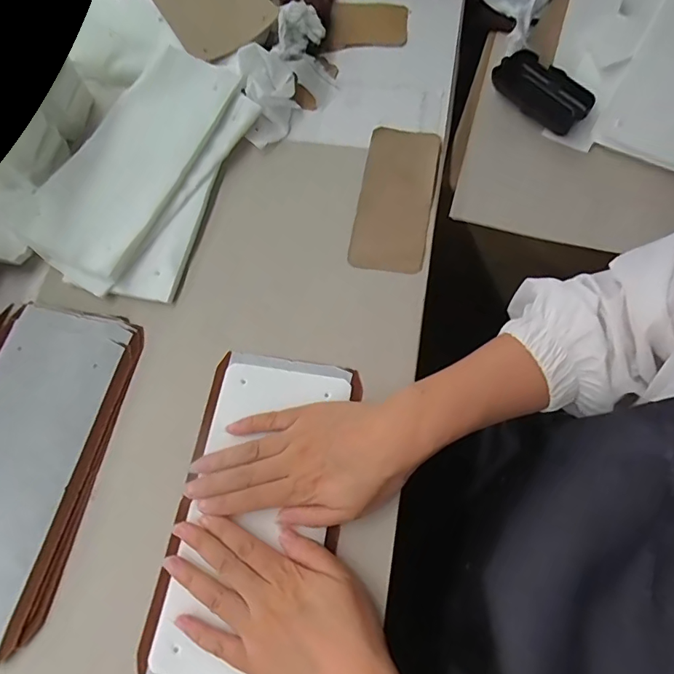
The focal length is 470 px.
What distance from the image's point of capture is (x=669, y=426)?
0.247 metres

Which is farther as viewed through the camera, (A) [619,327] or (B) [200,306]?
(B) [200,306]

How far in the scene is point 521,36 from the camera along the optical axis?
528 mm

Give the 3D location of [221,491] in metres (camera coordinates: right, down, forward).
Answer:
(-0.091, 0.121, 0.371)

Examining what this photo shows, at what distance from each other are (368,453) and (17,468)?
284 mm

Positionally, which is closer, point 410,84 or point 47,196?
point 47,196

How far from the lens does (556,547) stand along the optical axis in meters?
0.290

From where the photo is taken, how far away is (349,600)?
32.3cm

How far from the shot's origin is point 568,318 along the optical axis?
0.349 m

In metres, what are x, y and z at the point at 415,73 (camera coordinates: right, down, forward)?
(0.087, -0.291, 0.522)

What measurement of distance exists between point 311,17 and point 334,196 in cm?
20.7

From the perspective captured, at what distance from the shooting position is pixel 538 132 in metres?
0.513

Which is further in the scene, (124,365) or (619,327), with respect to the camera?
(124,365)

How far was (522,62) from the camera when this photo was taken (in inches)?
20.45

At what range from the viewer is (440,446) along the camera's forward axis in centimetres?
34.7

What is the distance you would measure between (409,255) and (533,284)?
114 mm

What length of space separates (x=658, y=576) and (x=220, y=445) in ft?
0.969

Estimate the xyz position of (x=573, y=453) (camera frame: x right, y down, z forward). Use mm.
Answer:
(155, 76, 309)

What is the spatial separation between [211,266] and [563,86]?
41.8 centimetres

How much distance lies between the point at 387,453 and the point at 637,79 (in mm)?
659

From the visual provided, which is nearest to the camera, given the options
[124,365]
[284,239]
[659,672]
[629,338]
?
[659,672]

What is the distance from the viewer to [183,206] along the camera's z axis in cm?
46.2

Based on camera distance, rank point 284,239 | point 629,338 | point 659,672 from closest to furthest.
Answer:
point 659,672 < point 629,338 < point 284,239
